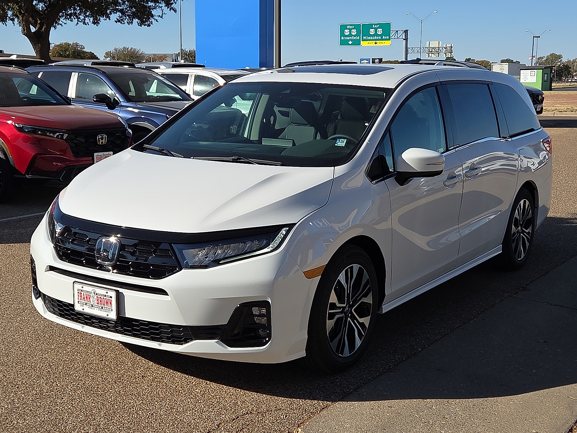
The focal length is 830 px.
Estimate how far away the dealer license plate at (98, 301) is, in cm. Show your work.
Endpoints: (73, 296), (117, 305)
Real size ≈ 23.5 cm
Apparent size = √((117 - 73)² + (305 - 296)²) = 45 px
Depth = focal length · real size / apparent size = 830 · 23.5 / 45 = 433.4 cm
